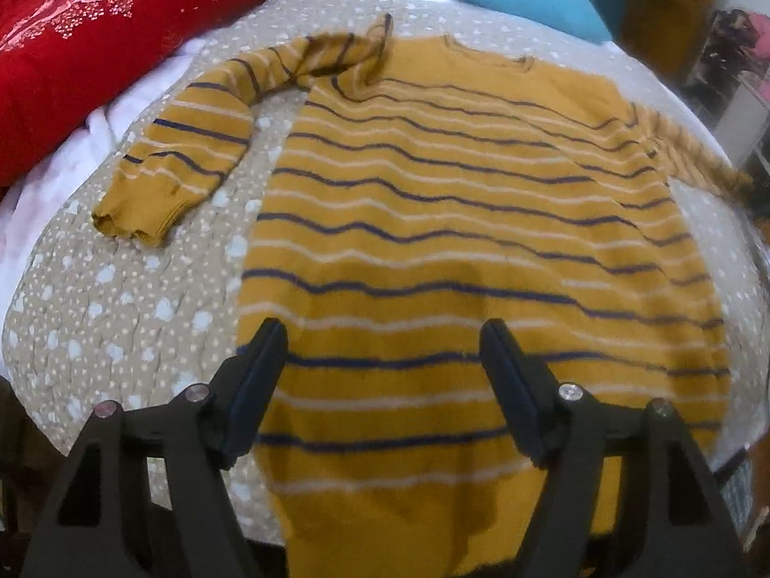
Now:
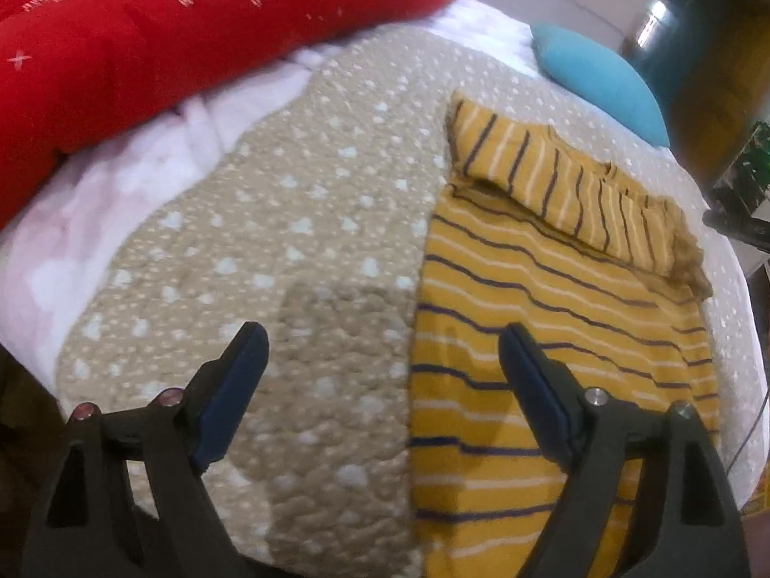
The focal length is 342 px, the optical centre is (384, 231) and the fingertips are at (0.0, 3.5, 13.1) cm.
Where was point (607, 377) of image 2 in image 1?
[521, 265]
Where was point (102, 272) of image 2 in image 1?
[26, 261]
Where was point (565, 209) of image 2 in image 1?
[457, 102]
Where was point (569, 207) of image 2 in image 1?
[462, 99]
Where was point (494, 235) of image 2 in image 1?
[362, 140]
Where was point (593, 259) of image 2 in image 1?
[495, 142]
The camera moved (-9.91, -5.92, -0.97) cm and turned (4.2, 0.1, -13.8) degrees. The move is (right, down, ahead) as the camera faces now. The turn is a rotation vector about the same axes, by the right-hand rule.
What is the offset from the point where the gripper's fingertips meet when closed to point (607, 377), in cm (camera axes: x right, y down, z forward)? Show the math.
In image 1: (521, 265)
Lens distortion: too large to triangulate
Depth ≈ 19.6 cm
Right of the camera ≈ 16.5 cm
Down from the camera ≈ 10.8 cm
From the fingertips = (right, down, depth) - fingertips = (16.5, 10.8, 19.6) - (0.0, 3.5, 13.1) = (16.5, 7.3, 6.5) cm
Between the fingers? no
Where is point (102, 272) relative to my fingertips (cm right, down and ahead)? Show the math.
In image 1: (26, 261)
Lens distortion: too large to triangulate
Depth ≈ 16.4 cm
Right of the camera ≈ -18.3 cm
Down from the camera ≈ 2.6 cm
From the fingertips = (right, down, depth) - fingertips = (-18.3, 2.6, 16.4) - (0.0, 3.5, 13.1) = (-18.3, -0.9, 3.3) cm
Between the fingers? no
